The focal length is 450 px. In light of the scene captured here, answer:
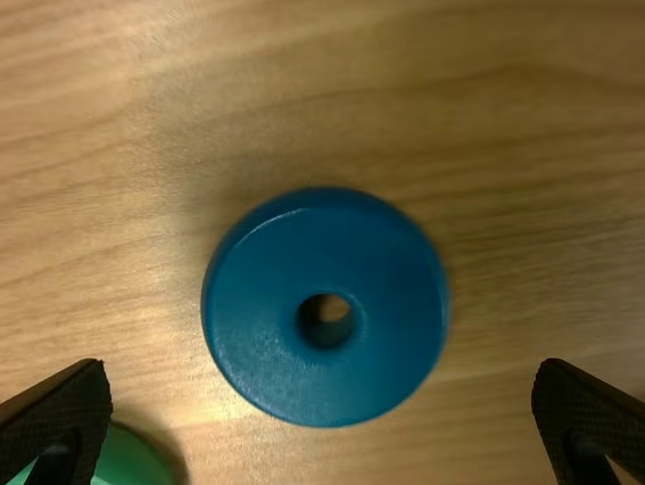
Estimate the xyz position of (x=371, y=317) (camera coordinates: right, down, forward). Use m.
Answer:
(0.013, 0.019, 0.115)

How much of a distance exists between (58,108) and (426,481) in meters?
0.16

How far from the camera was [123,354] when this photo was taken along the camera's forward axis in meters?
0.14

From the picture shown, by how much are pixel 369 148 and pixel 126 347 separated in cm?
9.6

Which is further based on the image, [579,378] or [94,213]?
[94,213]

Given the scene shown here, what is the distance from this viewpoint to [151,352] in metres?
0.14

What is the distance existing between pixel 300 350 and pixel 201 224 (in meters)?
0.05

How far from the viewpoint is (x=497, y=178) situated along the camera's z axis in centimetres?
12.5

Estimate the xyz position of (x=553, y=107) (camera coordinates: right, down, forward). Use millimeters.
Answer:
(63, -37, 120)

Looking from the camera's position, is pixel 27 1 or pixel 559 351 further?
pixel 559 351

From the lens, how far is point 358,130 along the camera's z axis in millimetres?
122

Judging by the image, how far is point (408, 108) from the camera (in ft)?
0.40

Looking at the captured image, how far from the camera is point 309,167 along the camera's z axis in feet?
0.41

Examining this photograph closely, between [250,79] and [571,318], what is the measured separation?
117 mm

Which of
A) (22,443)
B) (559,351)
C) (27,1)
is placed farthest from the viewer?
(559,351)

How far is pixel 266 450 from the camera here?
14.7 cm

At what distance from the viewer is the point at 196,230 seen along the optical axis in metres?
0.13
